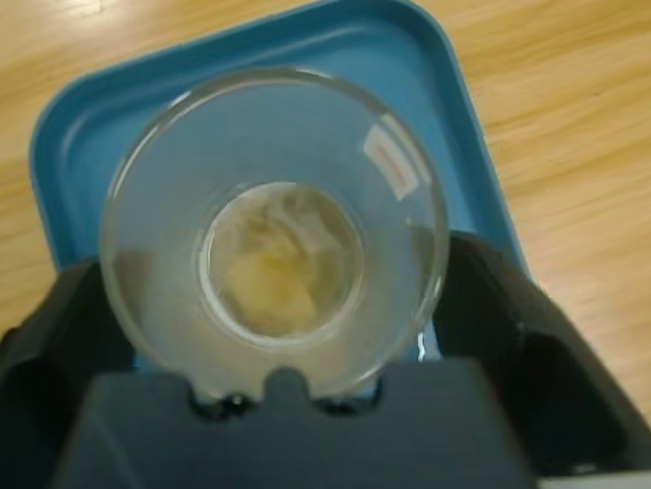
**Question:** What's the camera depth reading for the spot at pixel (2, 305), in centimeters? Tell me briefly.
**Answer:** About 17.0 centimetres.

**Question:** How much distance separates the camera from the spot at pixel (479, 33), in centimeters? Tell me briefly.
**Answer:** The spot at pixel (479, 33) sits about 19.3 centimetres away.

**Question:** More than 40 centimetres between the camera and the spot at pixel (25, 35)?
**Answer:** nope

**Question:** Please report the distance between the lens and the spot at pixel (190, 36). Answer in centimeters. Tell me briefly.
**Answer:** 18.9 centimetres or so.

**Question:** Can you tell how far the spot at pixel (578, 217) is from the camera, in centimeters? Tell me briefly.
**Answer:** 18.5 centimetres from the camera.

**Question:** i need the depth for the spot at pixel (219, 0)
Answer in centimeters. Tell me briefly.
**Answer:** 19.1 centimetres, roughly.

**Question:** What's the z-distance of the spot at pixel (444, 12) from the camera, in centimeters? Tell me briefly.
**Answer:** About 19.4 centimetres from the camera.

